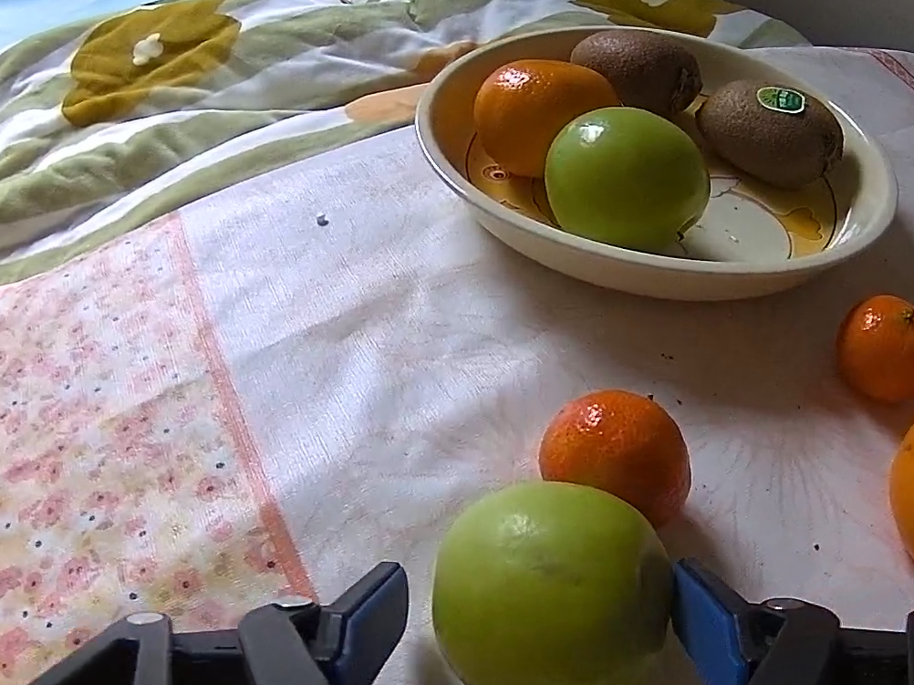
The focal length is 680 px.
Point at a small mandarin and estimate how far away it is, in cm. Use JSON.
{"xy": [614, 453], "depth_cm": 16.2}
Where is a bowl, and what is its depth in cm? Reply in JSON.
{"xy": [868, 226], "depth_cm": 22.1}
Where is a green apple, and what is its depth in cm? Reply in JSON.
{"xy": [550, 595], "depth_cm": 12.2}
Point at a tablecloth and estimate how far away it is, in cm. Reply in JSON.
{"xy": [367, 355], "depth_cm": 22.0}
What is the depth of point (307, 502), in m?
0.186
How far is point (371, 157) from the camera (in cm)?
28.9
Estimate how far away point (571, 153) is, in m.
0.209
